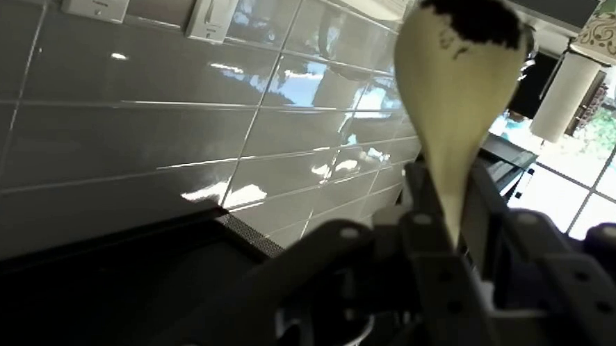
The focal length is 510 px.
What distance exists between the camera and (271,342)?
0.090 meters

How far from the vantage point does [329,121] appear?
1.164 metres

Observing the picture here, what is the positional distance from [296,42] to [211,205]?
1.094ft

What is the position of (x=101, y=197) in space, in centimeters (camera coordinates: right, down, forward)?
(-27.6, 3.2, 71.5)

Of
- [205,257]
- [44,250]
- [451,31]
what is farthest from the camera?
[205,257]

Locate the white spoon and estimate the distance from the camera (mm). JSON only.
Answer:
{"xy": [448, 91], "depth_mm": 150}

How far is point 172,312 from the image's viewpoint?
2.410ft

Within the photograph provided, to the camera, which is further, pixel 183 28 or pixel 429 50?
pixel 183 28

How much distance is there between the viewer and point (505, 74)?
14.8cm

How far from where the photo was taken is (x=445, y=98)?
0.151 metres

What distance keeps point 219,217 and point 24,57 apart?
1.709 ft

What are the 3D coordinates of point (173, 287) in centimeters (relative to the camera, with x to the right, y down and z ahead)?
(-19.5, 16.7, 77.7)

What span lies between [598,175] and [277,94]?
512.2 cm

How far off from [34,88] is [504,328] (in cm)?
56.4

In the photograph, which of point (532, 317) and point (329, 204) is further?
point (329, 204)

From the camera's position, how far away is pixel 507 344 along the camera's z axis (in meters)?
0.087

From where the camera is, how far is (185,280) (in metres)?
0.803

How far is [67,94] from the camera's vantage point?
1.903 feet
